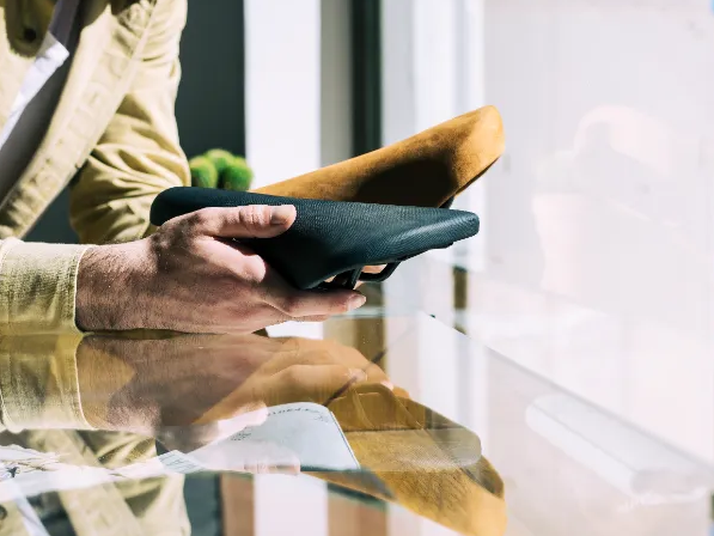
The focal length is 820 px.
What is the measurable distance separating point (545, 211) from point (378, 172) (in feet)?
7.23

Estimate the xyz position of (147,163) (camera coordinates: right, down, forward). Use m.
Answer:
(-0.23, -0.12, 0.92)

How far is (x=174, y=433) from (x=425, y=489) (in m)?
0.10

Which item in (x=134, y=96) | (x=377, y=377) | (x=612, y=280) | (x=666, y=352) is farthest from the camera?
(x=666, y=352)

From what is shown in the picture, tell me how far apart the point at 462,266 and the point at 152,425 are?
2602 millimetres

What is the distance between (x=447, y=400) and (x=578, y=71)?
2.30 meters

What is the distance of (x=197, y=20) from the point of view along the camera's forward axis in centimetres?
269

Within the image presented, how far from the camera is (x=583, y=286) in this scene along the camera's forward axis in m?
2.75

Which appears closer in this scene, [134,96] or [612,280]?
[134,96]

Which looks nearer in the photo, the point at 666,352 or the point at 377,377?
the point at 377,377

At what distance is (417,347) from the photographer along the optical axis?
559 mm

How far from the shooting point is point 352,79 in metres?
3.07

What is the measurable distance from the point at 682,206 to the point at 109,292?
229 centimetres

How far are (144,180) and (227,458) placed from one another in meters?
0.69

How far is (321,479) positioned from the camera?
24 centimetres

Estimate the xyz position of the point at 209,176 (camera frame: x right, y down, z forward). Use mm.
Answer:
(-368, -229, 2067)

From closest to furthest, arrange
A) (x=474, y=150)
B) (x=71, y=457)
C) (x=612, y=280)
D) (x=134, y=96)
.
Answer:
(x=71, y=457), (x=474, y=150), (x=134, y=96), (x=612, y=280)

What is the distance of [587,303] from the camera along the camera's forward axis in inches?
109

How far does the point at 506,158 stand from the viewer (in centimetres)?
268

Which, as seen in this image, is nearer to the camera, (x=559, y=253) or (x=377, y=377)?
(x=377, y=377)

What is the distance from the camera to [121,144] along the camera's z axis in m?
0.94

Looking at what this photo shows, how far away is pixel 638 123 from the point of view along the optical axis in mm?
2424

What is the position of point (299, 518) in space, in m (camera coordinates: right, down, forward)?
(-0.01, 0.06, 0.20)
